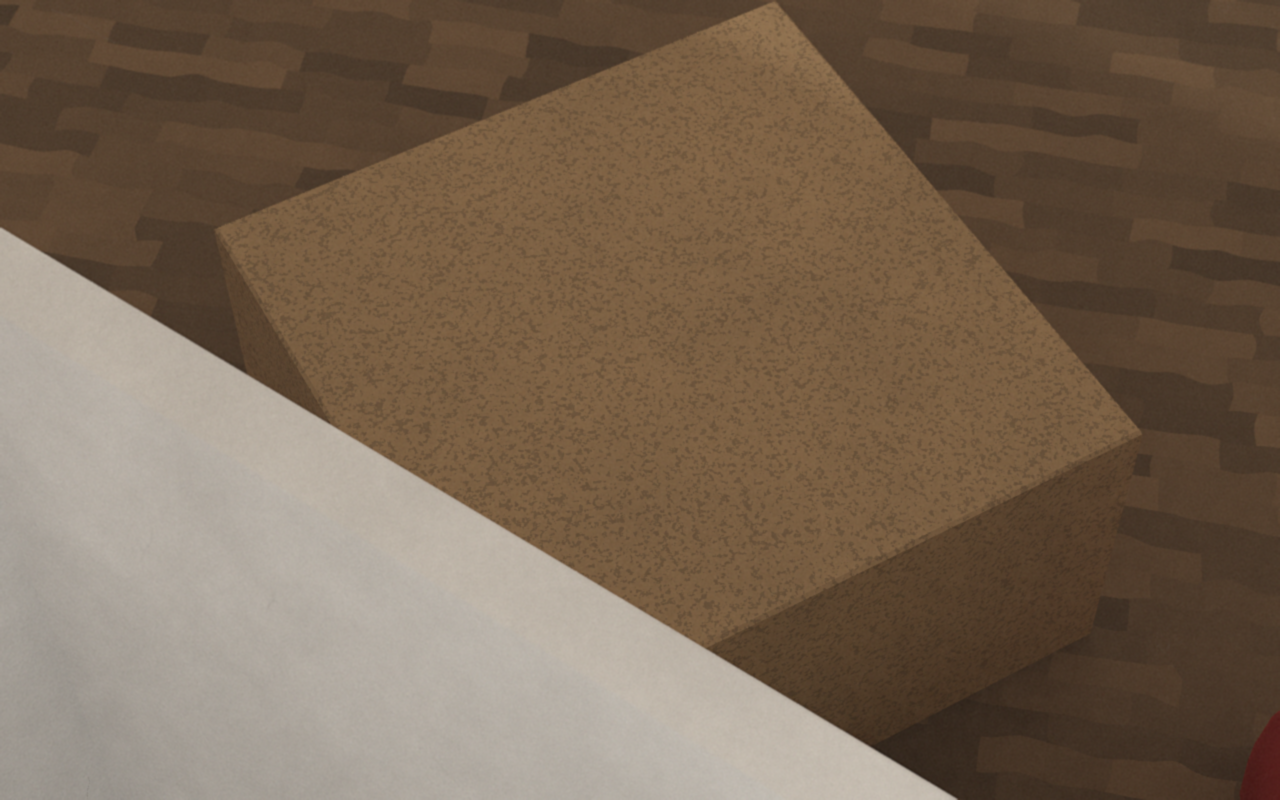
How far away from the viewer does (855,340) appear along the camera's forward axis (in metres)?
0.512

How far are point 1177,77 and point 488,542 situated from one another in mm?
404

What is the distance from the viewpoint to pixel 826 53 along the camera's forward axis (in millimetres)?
674

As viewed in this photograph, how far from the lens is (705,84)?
55.7cm

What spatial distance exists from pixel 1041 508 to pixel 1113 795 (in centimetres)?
7.8

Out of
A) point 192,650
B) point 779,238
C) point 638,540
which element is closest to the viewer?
point 192,650

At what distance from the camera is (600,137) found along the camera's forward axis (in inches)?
21.57

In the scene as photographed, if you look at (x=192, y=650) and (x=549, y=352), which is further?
(x=549, y=352)

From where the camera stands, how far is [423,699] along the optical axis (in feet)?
1.118

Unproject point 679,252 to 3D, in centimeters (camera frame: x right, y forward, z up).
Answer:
(0.9, 52.7, 3.2)

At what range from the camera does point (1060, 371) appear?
507mm

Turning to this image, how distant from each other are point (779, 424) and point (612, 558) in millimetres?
47

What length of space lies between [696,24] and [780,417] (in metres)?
0.211

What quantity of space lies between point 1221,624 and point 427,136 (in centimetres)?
24.6

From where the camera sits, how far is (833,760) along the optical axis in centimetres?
29.5

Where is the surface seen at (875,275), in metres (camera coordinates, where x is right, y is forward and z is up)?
(0.050, 0.523, 0.027)

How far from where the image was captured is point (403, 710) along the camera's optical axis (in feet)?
1.143

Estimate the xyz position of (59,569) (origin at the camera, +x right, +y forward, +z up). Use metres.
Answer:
(-0.095, 0.399, -0.028)

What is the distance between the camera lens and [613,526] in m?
0.485

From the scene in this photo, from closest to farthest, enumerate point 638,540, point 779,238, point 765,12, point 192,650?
point 192,650
point 638,540
point 779,238
point 765,12

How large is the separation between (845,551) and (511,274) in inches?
3.89

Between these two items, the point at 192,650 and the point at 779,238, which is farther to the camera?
the point at 779,238

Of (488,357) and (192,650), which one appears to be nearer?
(192,650)
